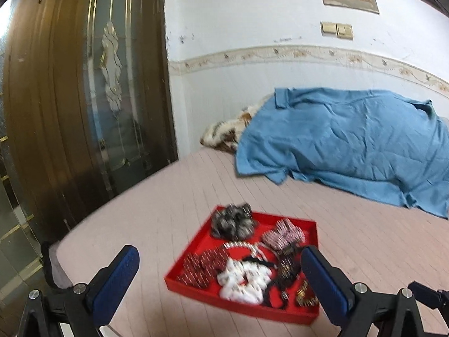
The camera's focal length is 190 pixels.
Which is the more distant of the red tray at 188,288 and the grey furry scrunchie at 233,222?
The grey furry scrunchie
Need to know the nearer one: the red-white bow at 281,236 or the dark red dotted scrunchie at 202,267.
The dark red dotted scrunchie
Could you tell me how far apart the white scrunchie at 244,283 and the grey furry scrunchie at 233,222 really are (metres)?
0.134 m
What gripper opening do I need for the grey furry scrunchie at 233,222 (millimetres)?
97 mm
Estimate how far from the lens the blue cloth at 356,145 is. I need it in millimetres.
522 mm
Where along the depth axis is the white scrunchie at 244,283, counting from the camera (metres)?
0.269 m
